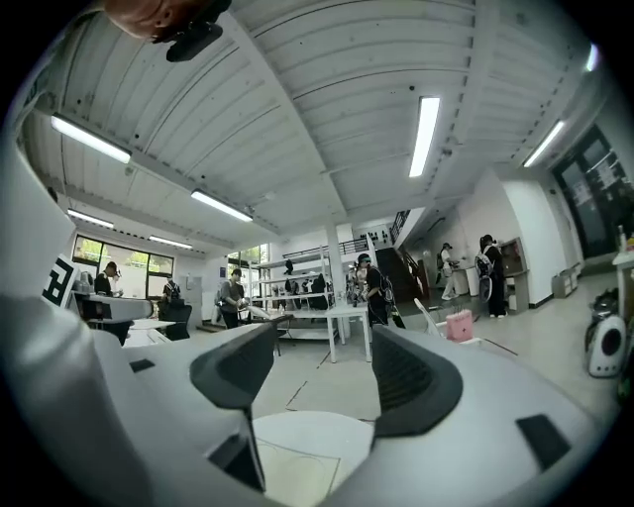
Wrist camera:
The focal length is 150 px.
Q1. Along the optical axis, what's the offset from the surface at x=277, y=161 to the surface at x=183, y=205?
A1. 1.5 feet

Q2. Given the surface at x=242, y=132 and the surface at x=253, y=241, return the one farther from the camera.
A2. the surface at x=253, y=241

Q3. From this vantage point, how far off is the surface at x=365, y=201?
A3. 10.8 feet

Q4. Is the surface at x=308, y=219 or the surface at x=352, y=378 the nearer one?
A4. the surface at x=352, y=378

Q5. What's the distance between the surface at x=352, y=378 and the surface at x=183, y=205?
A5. 13.7 feet

